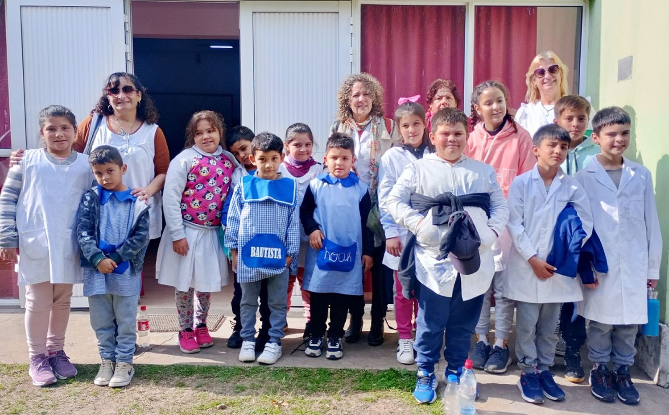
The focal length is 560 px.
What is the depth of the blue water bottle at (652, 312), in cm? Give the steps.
Endpoints: (650, 288), (650, 336)
True span ≈ 28.8 cm
Span in pixels = 336 − 288 = 48 px
Depth = focal length × true span ÷ span in pixels = 560 × 28.8 ÷ 48 = 336.0 cm
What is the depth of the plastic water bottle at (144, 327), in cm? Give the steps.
Endpoints: (142, 305), (144, 349)
True span ≈ 31.8 cm
Span in pixels = √((144 − 142)² + (349 − 305)²) = 44 px
Depth = focal length × true span ÷ span in pixels = 560 × 31.8 ÷ 44 = 404.7 cm
